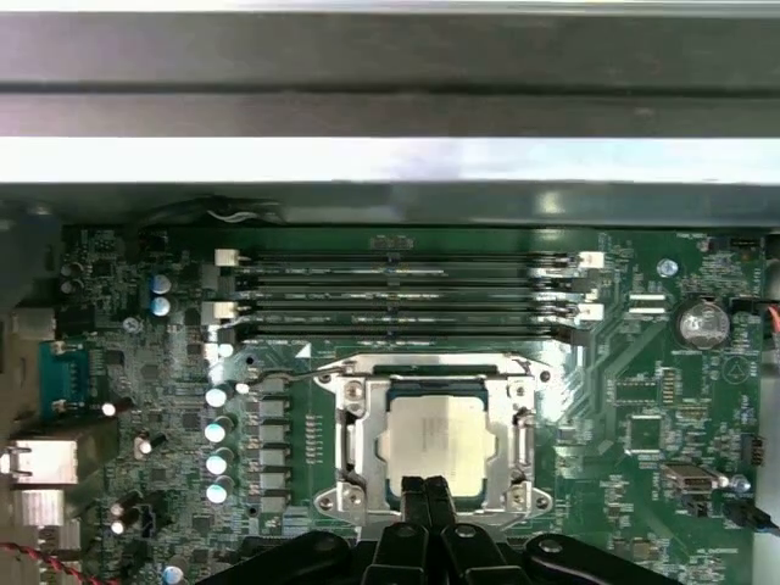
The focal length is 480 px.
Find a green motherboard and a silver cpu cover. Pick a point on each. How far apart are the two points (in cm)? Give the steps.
Green motherboard: pixel (642, 323), depth ≈ 20.7 cm
Silver cpu cover: pixel (416, 414), depth ≈ 19.9 cm
Difference in the image plane ≈ 10.5 cm
Depth difference = 20.7 - 19.9 = 0.8 cm
Total distance = √(difference in the image plane² + depth difference²) = √(10.5² + 0.8²) = 10.5 cm
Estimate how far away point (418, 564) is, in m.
0.092
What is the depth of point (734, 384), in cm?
20.9
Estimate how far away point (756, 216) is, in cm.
17.5
